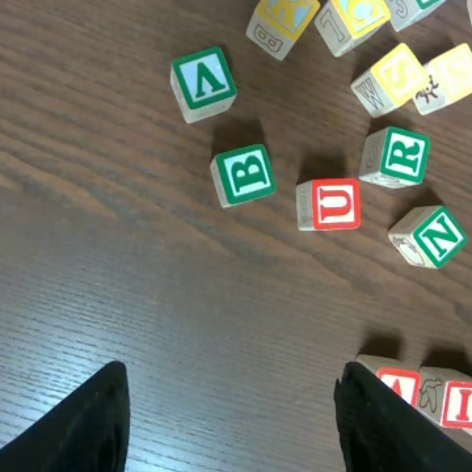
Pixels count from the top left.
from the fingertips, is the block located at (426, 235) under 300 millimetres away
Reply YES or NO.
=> YES
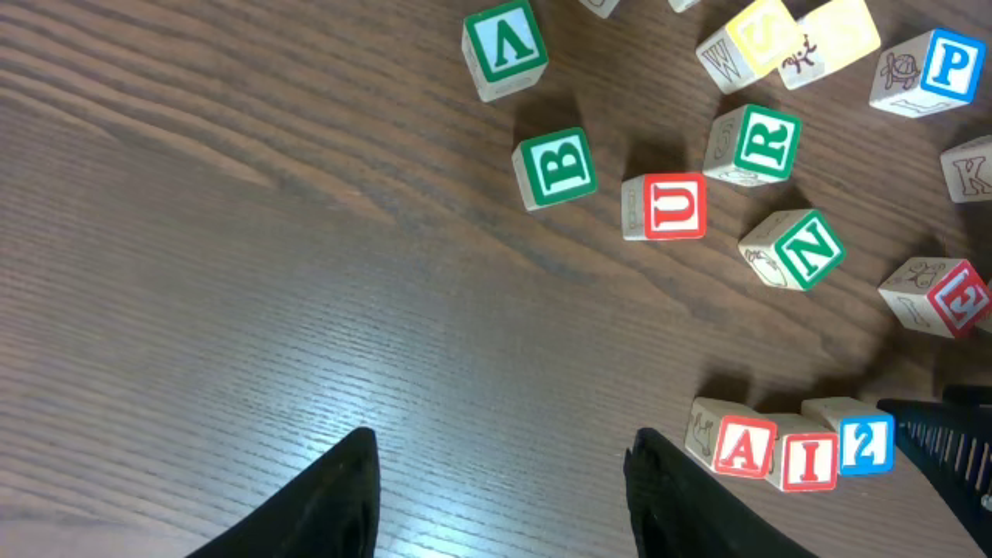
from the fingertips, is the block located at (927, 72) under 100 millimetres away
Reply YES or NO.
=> NO
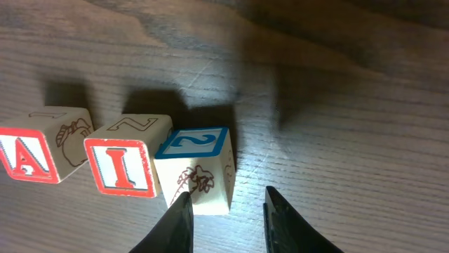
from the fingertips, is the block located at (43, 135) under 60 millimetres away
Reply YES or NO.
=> NO
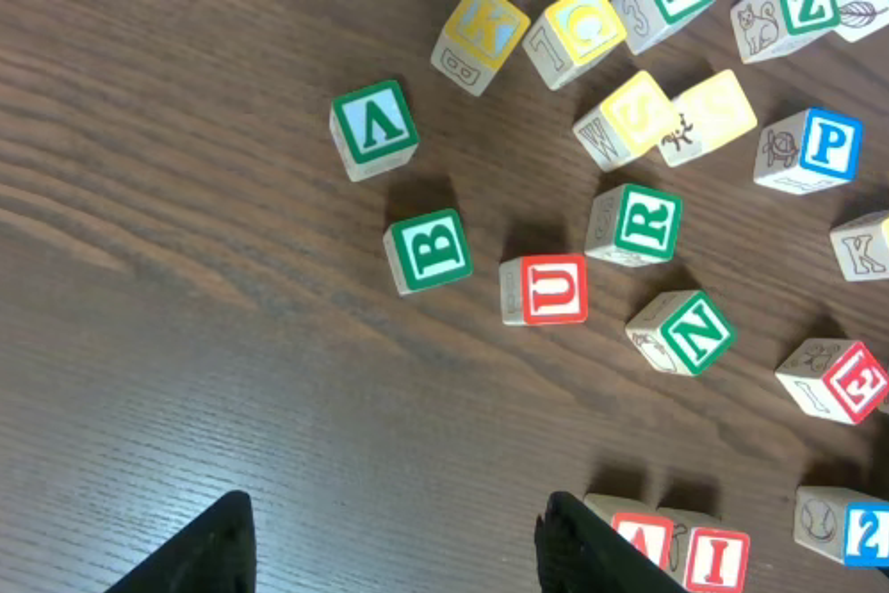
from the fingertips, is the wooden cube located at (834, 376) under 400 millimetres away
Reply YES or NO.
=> YES
